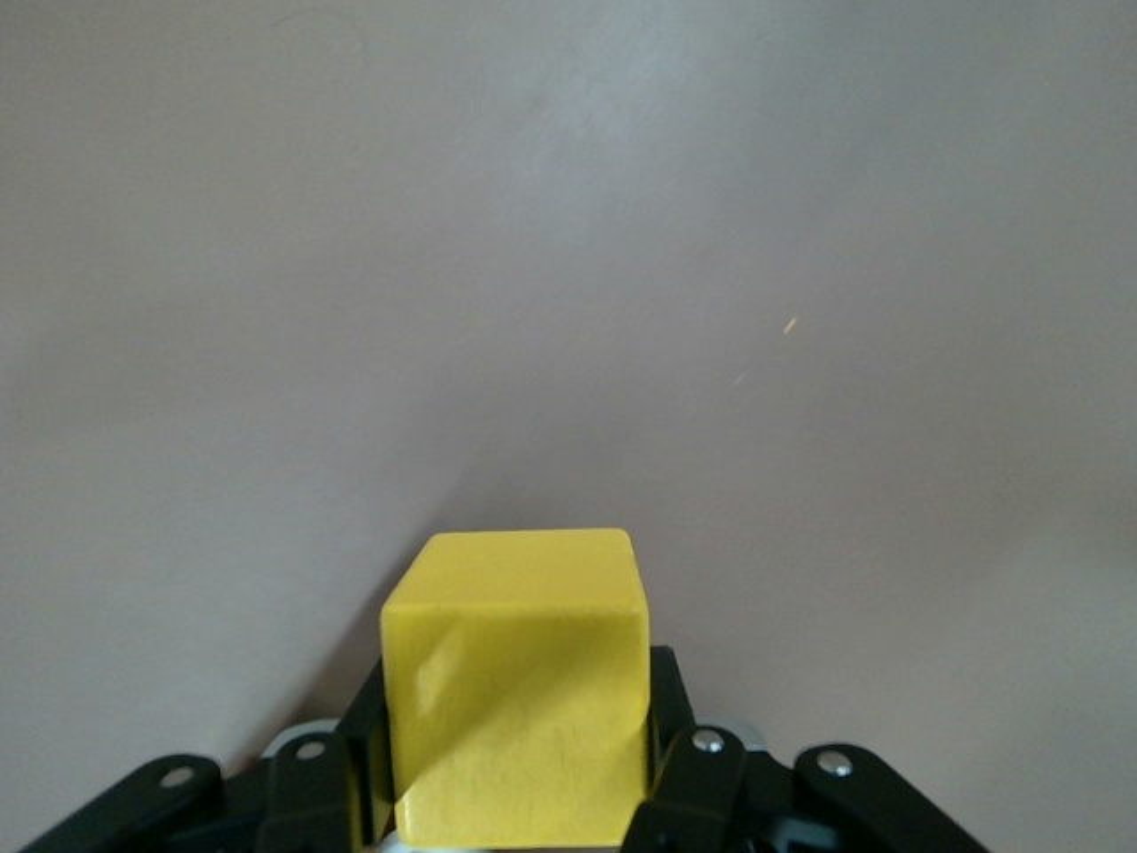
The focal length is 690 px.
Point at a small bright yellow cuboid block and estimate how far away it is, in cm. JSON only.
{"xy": [516, 631], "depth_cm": 12.2}
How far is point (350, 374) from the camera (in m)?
0.422
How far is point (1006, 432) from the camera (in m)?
0.443
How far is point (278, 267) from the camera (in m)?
0.408
